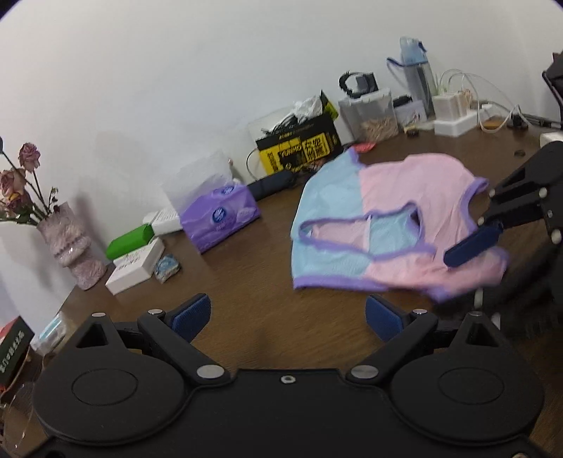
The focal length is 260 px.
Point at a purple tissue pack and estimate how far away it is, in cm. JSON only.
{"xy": [215, 215], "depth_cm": 44.9}
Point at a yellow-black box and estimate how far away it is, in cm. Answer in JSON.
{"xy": [303, 143], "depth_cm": 59.7}
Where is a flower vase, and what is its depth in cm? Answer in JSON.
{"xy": [65, 236], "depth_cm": 51.8}
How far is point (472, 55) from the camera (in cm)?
57.5
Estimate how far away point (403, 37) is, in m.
0.535
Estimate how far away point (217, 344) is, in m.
0.254
